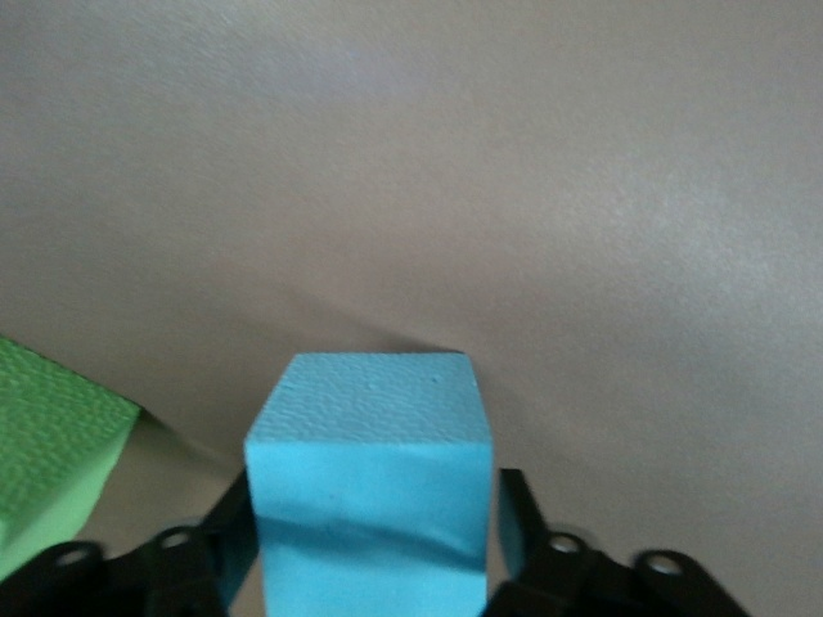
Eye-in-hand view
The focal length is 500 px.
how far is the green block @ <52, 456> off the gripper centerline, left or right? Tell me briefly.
Maybe 9.5 cm to the left.
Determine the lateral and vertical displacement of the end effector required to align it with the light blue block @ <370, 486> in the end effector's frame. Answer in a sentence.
It needs 0.0 cm to the left and 2.5 cm up.
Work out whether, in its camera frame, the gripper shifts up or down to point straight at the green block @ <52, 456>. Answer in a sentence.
I'd say up.
